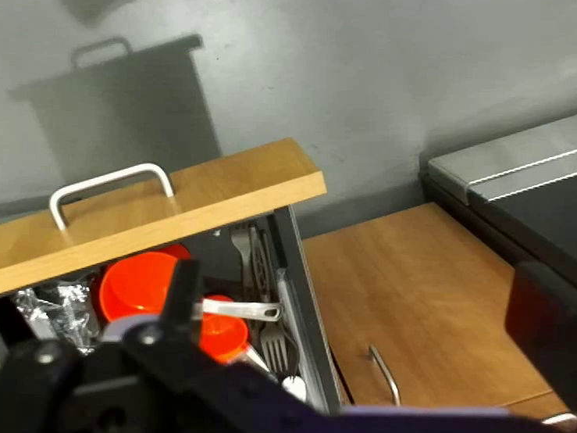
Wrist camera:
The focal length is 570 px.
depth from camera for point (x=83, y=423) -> 10.7 cm
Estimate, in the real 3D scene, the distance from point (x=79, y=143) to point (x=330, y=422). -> 123.1 cm
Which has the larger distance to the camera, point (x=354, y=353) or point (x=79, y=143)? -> point (x=79, y=143)
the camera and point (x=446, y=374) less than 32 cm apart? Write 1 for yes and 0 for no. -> 0
